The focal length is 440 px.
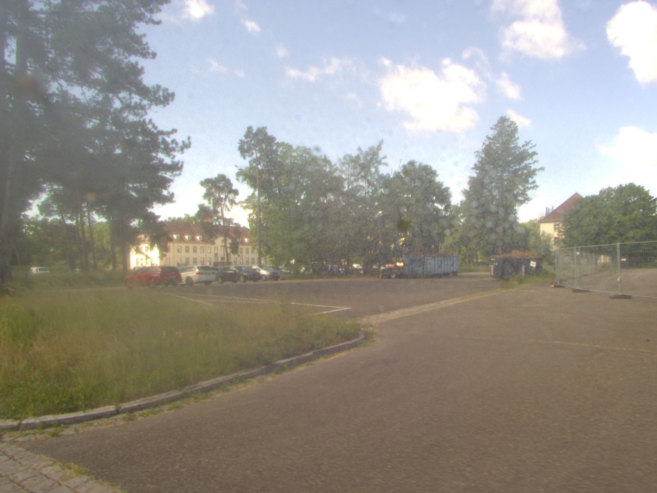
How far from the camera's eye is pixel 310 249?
40.3m

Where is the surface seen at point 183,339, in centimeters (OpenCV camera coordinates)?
(-221, 138, 699)

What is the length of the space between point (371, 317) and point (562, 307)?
6.27m

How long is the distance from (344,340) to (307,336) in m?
0.80

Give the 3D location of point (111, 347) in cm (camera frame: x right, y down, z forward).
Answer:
(-284, 128, 608)

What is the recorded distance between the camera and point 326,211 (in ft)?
123

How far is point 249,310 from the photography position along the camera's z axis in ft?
33.2

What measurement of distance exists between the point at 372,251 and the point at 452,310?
21770 mm

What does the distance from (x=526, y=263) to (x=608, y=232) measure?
160 feet

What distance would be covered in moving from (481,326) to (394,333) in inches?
90.3

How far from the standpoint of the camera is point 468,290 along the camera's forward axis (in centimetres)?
2195

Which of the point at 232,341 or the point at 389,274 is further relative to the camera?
the point at 389,274

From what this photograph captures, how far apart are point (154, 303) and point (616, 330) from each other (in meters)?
9.32

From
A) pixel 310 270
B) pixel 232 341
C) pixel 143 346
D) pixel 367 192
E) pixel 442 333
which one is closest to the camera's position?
pixel 143 346

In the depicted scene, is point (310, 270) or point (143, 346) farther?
point (310, 270)

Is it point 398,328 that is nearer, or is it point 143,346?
point 143,346

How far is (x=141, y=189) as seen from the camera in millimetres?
21657

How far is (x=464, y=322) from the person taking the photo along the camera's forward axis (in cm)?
1092

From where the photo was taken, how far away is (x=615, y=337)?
8081 mm

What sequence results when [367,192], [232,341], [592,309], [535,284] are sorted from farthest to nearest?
[367,192], [535,284], [592,309], [232,341]

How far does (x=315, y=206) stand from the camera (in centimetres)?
3702

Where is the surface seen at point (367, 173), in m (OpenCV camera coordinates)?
(3.16, -5.59, 35.43)

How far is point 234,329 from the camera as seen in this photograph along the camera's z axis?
320 inches
